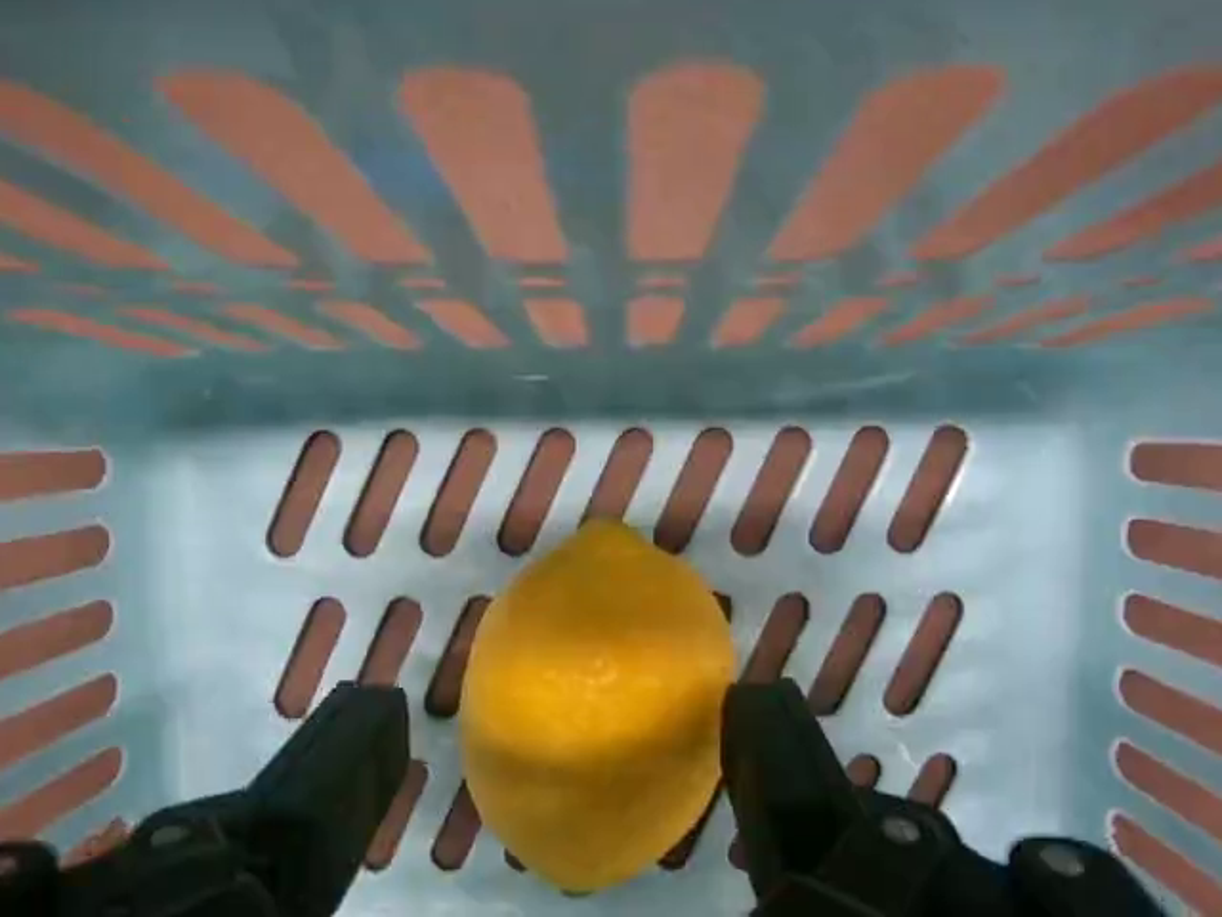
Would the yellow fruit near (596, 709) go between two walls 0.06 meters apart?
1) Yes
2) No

2)

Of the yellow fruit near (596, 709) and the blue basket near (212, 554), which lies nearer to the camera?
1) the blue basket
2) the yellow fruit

2)

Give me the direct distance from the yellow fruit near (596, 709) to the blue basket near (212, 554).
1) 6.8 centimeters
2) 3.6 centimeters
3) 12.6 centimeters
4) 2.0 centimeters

3)

